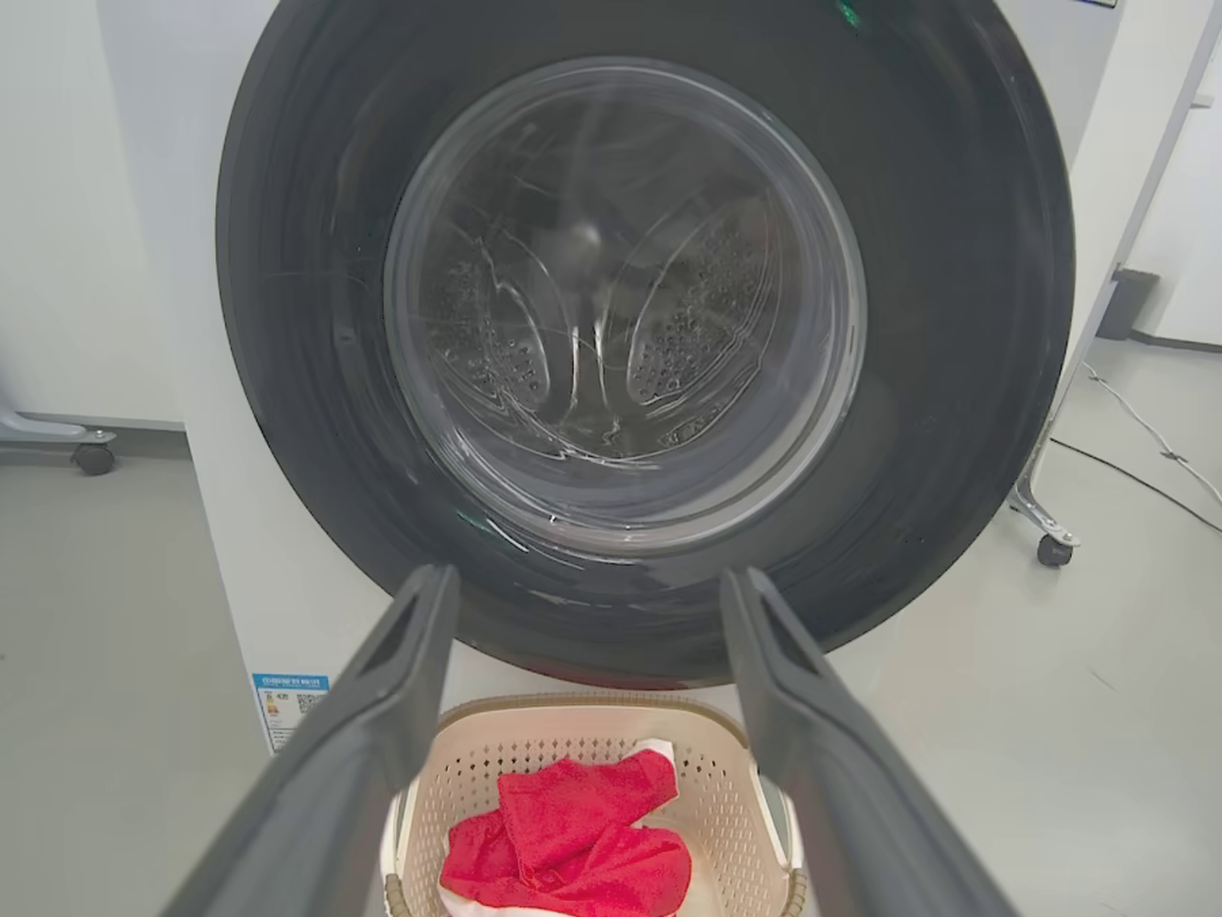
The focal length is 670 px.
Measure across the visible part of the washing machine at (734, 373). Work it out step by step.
Physical size ≈ 52.9 cm
Opposite edges: (175, 373), (1059, 373)
Size in the image = 1059 − 175 = 884 px
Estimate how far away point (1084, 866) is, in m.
0.647
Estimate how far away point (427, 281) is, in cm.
44.4
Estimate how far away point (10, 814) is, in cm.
58.6
